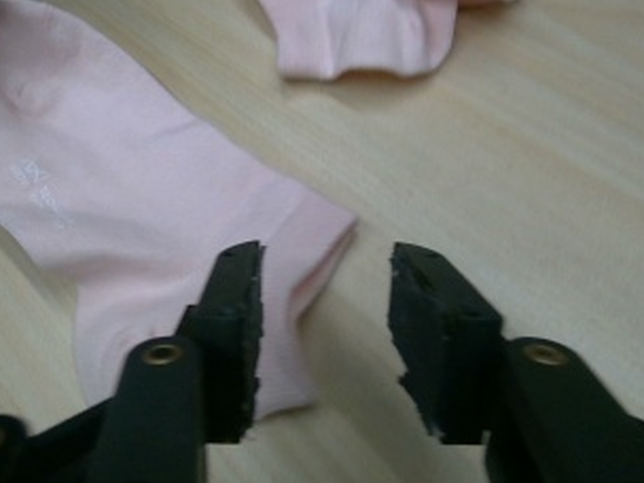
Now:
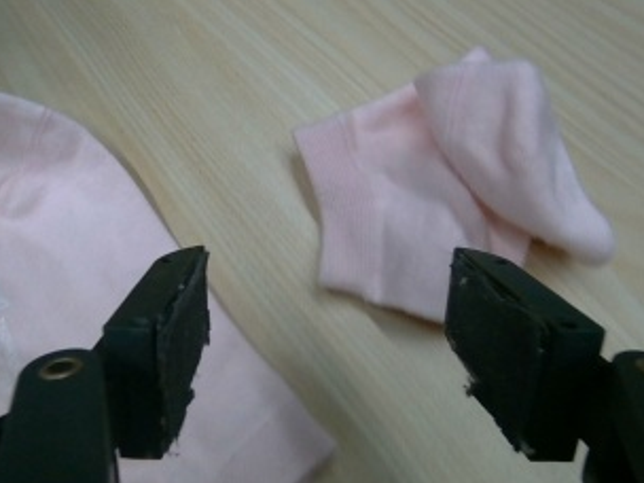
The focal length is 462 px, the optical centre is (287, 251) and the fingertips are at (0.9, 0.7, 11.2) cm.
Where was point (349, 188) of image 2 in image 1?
[295, 2]
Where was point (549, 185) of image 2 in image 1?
out of view
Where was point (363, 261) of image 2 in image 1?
[313, 49]
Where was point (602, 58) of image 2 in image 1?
out of view
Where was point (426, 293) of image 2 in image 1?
[366, 46]
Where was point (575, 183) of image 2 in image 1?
out of view
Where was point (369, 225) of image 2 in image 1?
[315, 19]
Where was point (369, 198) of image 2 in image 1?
[313, 2]
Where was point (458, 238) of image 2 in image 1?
[389, 4]
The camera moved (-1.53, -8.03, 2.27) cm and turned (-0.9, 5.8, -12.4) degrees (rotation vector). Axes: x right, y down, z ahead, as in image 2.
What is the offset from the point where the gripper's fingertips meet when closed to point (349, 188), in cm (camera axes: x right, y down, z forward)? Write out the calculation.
In image 1: (295, 2)
Lens distortion: small
Without the rotation = (295, 2) rotated by (0.9, -5.8, 12.4) degrees = (303, -4)
Disparity in y = -4 − 188 = -192 px
Pixels from centre = -4 − 251 = -255 px
Depth = (focal length × move down − pixels from centre × move ahead) ÷ disparity = (462 × (-8.03) − (-255) × 2.27) ÷ (-192) = (-3709.86 − (-578.85)) ÷ (-192) = -3131.01 ÷ (-192) = 16.3 cm
Right of the camera = (x − centre x) × depth ÷ focal length = (349 − 287) × 16.3 ÷ 462 = 2.2 cm
Down from the camera = (y − centre y) × depth ÷ focal length = (188 − 251) × 16.3 ÷ 462 = -2.2 cm
Offset = (right, down, depth) − fingertips = (2.2, -2.2, 16.3) − (0.9, 0.7, 11.2) = (1.3, -2.9, 5.1) cm
Between the fingers? no
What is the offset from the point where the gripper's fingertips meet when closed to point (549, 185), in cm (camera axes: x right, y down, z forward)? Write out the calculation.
In image 1: out of view, so can't triangulate
Depth ≈ 12.7 cm
Right of the camera = (x − centre x) × depth ÷ focal length = (549 − 287) × 12.7 ÷ 462 = 7.2 cm
Down from the camera = (y − centre y) × depth ÷ focal length = (185 − 251) × 12.7 ÷ 462 = -1.8 cm
Offset = (right, down, depth) − fingertips = (7.2, -1.8, 12.7) − (0.9, 0.7, 11.2) = (6.3, -2.5, 1.5) cm
Between the fingers? no
